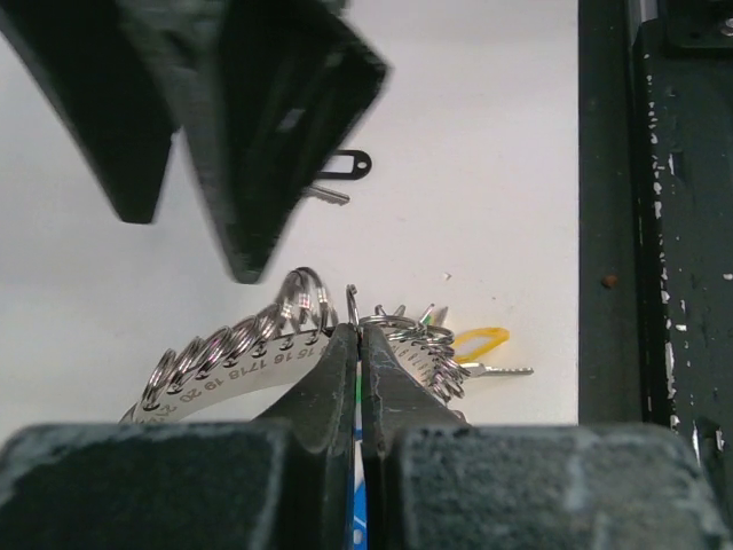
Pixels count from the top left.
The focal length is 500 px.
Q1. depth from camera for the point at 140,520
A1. around 3.0 cm

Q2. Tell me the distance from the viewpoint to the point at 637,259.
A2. around 27.6 cm

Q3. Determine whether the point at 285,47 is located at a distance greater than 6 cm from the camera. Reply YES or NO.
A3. YES

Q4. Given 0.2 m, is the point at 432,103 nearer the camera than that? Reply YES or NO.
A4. NO

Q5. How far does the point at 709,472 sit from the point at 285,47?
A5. around 24.2 cm

